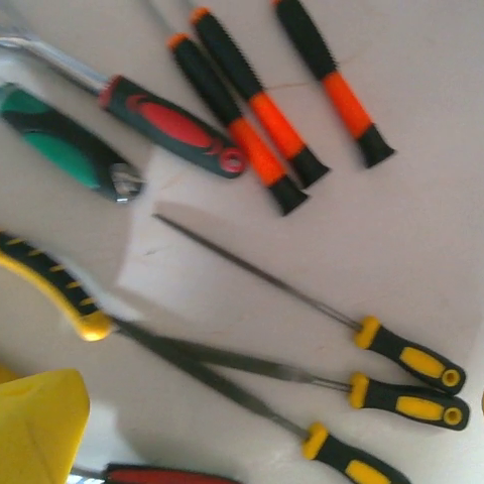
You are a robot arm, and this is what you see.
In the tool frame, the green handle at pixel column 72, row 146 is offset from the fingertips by 8.6 cm to the left, 3.7 cm up and 9.1 cm forward.
